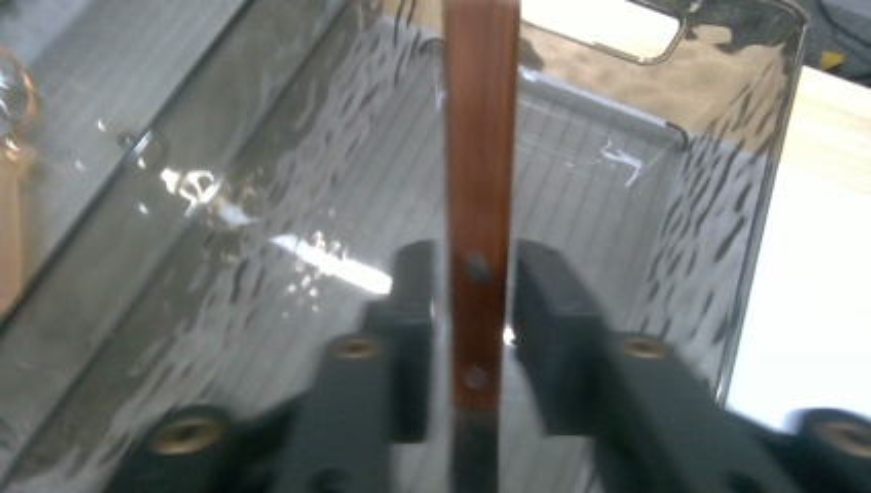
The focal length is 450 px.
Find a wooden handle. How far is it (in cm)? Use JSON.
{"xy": [481, 21], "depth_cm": 6.9}
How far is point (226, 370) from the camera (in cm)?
18.6
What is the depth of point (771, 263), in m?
0.211
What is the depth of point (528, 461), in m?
0.177
